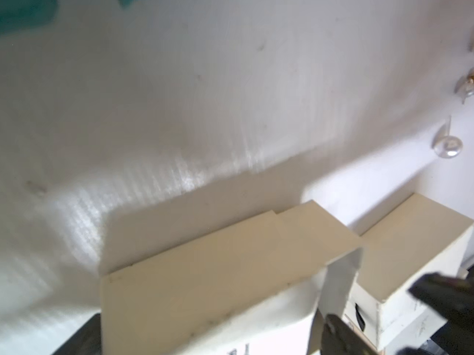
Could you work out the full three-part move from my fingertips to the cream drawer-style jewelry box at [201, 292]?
left: 0.005m / up: 0.017m / back: 0.000m
